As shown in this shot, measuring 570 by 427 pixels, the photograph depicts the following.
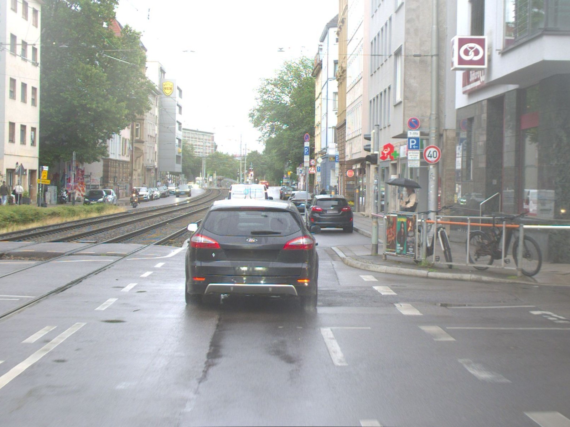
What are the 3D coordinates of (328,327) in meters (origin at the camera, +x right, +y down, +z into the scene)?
(0.52, 1.36, 14.65)

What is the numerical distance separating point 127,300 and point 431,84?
961 inches

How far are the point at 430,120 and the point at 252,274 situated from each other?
83.1ft

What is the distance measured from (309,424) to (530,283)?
13.6 m

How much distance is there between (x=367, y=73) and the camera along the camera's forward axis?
76.4m

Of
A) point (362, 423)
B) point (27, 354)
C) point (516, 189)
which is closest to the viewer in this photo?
point (362, 423)

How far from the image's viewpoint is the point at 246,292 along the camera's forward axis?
1538cm

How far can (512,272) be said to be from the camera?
2268 cm

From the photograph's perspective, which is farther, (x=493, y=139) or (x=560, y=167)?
(x=493, y=139)

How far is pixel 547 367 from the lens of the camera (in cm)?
1142

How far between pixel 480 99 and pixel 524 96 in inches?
250

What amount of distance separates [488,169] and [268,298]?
711 inches

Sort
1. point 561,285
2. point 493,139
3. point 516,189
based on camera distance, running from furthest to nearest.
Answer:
point 493,139, point 516,189, point 561,285

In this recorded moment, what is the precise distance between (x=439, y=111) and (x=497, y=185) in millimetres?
8509

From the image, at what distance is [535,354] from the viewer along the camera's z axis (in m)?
12.2

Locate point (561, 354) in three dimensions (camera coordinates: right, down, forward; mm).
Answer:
(2765, 1403, 12186)

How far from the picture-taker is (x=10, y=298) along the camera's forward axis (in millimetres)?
17625

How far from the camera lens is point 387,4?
222 ft

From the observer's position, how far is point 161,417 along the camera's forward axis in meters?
8.74

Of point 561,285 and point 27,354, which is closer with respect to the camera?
point 27,354

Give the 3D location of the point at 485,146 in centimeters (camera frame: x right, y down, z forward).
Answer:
(571, -190, 3475)

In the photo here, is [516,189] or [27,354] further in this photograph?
[516,189]

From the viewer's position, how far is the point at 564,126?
24576 millimetres
